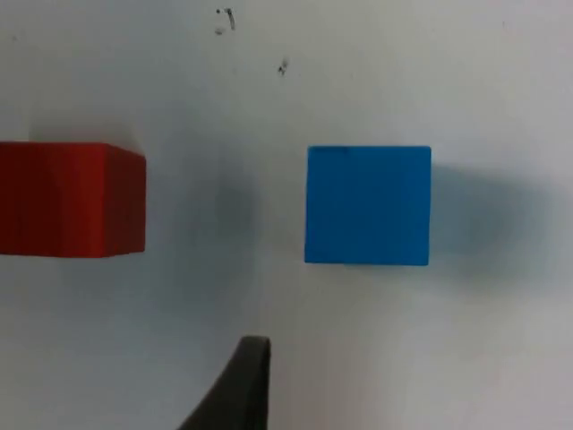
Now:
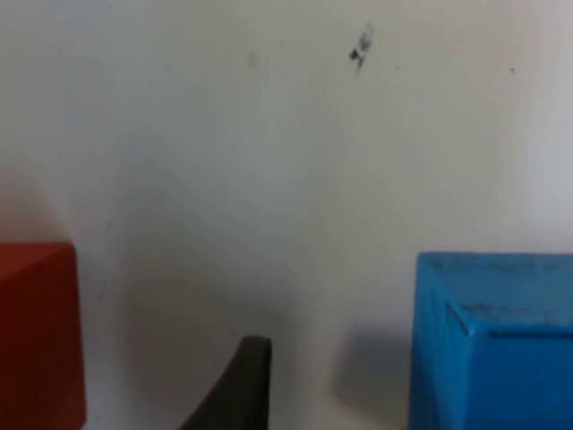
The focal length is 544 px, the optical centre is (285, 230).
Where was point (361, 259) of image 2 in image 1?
[284, 163]
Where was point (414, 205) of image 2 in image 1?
[309, 136]
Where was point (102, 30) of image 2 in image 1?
[163, 54]
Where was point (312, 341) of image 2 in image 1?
[260, 206]
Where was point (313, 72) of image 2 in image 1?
[261, 73]
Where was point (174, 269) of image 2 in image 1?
[191, 169]
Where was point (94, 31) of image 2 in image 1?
[159, 54]
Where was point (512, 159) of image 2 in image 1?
[354, 114]
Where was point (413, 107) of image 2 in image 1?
[307, 89]
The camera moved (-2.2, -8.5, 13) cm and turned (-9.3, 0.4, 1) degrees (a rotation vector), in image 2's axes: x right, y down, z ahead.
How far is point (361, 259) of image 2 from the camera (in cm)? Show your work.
Match in image 1: (284, 163)
Lens distortion: small
With the camera's turn undone = (284, 163) rotated by (9.3, -0.4, -1) degrees = (278, 71)
Parallax in y = 71 - 259 = -188 px
Pixels from centre = 71 - 230 = -159 px
Depth = (focal length * move down - pixels from centre * move ahead) / parallax = (544 * (-8.5) - (-159) * 13) / (-188) = (-4624 - (-2067)) / (-188) = -2557 / (-188) = 13.6 cm
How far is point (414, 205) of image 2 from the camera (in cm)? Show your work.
Match in image 1: (309, 136)
Lens distortion: small
With the camera's turn undone = (309, 136) rotated by (9.3, -0.4, -1) degrees = (304, 41)
Parallax in y = 41 - 205 = -164 px
Pixels from centre = 41 - 230 = -189 px
Depth = (focal length * move down - pixels from centre * move ahead) / parallax = (544 * (-8.5) - (-189) * 13) / (-164) = (-4624 - (-2457)) / (-164) = -2167 / (-164) = 13.2 cm
